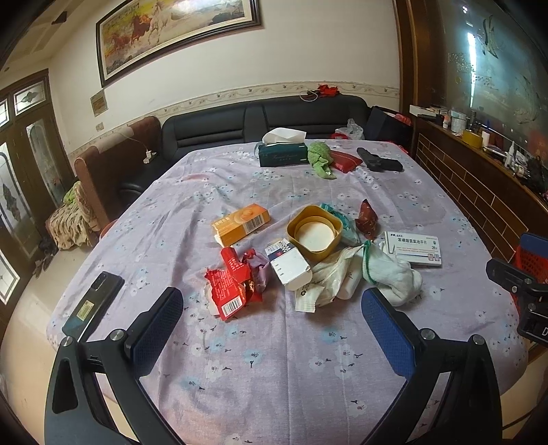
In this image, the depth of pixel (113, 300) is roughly 0.27 meters.
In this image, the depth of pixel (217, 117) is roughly 1.52 meters.
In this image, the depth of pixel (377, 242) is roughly 0.33 meters.
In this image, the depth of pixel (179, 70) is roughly 1.44 meters.
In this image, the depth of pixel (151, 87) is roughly 1.53 meters.
